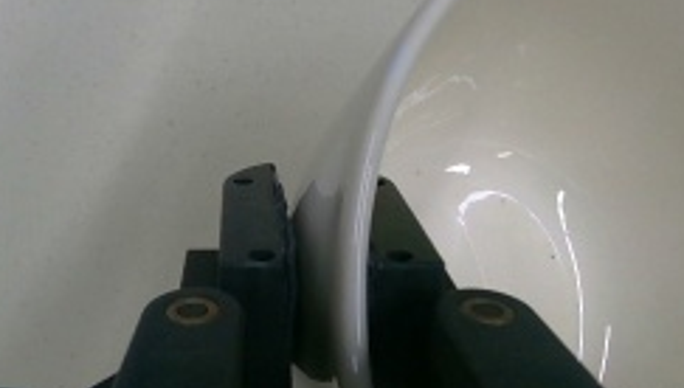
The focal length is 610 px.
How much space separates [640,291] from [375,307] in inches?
4.27

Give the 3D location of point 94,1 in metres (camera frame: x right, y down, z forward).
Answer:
(-0.067, -0.052, 0.162)

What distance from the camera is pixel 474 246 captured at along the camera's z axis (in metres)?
0.167

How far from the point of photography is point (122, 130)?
16.1 cm

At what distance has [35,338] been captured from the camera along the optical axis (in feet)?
0.496

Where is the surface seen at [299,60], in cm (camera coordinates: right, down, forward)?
(-1.2, -3.7, 17.5)

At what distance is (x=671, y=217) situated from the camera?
15.3 centimetres

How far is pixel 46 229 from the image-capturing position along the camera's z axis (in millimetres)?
154

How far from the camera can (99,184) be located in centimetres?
15.9

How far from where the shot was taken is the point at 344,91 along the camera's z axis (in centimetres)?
17.8

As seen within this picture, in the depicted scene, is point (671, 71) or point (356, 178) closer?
point (356, 178)

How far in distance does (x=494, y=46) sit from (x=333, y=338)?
0.259 feet

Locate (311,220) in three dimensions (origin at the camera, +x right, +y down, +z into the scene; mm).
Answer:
(-5, 4, 93)

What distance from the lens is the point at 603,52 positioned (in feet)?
0.445

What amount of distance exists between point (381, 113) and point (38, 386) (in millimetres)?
125

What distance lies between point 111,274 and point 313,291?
3.65 inches

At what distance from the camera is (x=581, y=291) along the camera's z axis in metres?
0.173

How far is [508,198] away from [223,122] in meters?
0.078

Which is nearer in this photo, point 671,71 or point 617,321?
point 671,71

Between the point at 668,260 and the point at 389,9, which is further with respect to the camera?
the point at 389,9

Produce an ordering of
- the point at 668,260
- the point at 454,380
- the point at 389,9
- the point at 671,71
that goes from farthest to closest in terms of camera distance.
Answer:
the point at 389,9 > the point at 668,260 > the point at 671,71 > the point at 454,380

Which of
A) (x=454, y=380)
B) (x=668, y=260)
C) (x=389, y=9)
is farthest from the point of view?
(x=389, y=9)

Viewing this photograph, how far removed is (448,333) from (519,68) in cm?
8.4
